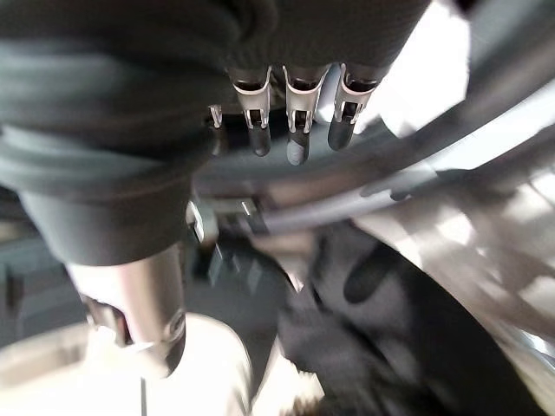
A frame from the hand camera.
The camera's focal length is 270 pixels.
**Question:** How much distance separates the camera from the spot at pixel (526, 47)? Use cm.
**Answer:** It's roughly 18.2 centimeters from the lens.

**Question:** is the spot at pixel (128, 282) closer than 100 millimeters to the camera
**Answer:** Yes

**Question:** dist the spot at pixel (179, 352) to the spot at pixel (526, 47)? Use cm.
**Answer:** About 27.9 centimeters, straight-line.

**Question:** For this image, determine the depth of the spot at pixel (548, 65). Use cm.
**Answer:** About 18.1 centimeters.

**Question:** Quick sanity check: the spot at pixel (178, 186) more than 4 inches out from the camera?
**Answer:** No

